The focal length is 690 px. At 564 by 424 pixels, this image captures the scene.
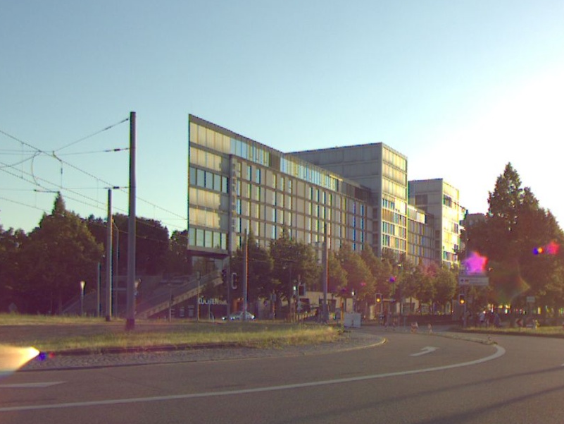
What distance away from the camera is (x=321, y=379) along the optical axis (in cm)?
1169

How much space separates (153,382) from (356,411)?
3.85 meters

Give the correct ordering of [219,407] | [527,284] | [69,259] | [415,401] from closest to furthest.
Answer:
[219,407] → [415,401] → [527,284] → [69,259]

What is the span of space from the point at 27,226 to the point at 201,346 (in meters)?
60.3

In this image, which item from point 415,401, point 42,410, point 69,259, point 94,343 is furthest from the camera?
point 69,259

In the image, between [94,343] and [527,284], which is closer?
[94,343]

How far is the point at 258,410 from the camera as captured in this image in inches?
336

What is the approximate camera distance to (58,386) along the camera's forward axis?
33.3 ft

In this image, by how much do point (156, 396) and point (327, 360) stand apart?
6.53 metres

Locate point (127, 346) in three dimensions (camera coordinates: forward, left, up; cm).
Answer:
(1653, 374, -312)

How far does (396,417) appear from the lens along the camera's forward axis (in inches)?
327

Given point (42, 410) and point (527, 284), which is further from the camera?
point (527, 284)

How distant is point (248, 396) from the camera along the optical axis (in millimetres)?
9702

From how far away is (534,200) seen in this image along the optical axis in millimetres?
63983

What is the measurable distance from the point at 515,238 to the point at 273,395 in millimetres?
56994

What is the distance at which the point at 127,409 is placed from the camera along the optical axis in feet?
27.6

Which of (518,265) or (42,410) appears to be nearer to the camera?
(42,410)

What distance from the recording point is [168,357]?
1499 cm

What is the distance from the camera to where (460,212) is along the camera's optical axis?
69.2 meters

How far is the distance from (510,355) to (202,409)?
12045mm

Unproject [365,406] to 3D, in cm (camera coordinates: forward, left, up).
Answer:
(906, -111, -249)

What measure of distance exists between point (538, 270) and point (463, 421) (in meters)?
58.3

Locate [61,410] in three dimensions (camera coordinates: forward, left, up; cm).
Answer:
(828, 269, -232)
